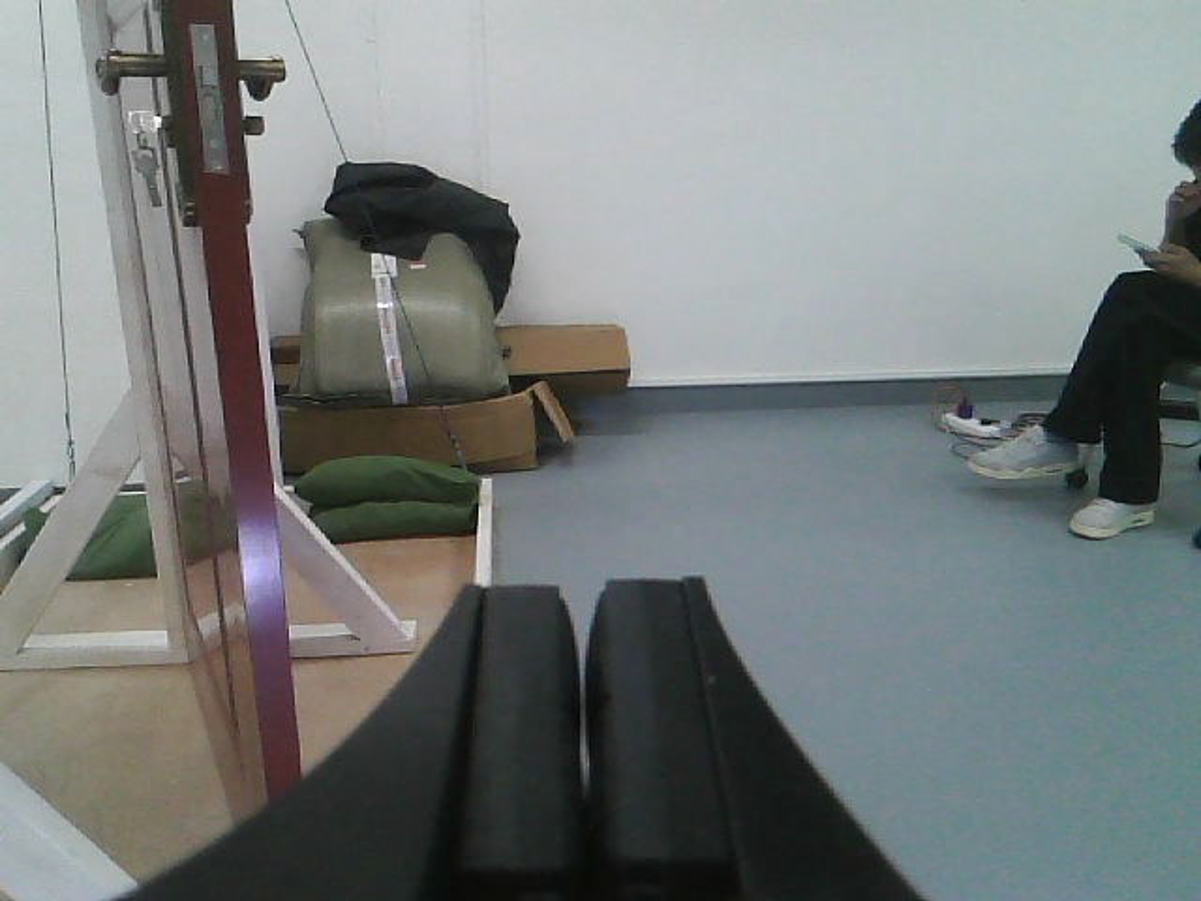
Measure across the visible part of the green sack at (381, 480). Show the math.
True size ≈ 44.8 cm
Endpoints: (297, 483), (479, 478)
Size in pixels = √((479 - 297)² + (483 - 478)²) = 182 px
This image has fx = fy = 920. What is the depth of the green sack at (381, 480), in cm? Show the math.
Distance = focal length · true size / size in pixels = 920 · 44.8 / 182 = 226.5 cm
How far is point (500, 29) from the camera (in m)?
2.951
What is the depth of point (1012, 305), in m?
3.382
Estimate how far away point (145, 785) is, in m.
1.448
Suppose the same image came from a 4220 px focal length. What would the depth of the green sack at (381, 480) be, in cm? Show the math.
Distance = focal length · true size / size in pixels = 4220 · 44.8 / 182 = 1038.8 cm
